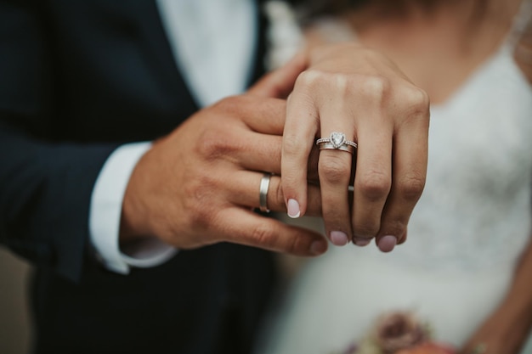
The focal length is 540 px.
(1) Please estimate the real-world length of the heart-shaped diamond ring, taking its longest visible dimension. A rough figure will do.
Solution: Roughly 2 centimetres.
(2) Quick one: the white shirt cuff or the heart-shaped diamond ring, which is farther out from the camera?
Solution: The white shirt cuff.
(3) How far is the heart-shaped diamond ring at [336, 143] located from the white shirt cuff at [113, 214]? A rough figure will do.
Solution: Roughly 15 centimetres.
(4) What's the actual width across the white shirt cuff? A rough figure will do.
Solution: Roughly 7 centimetres.
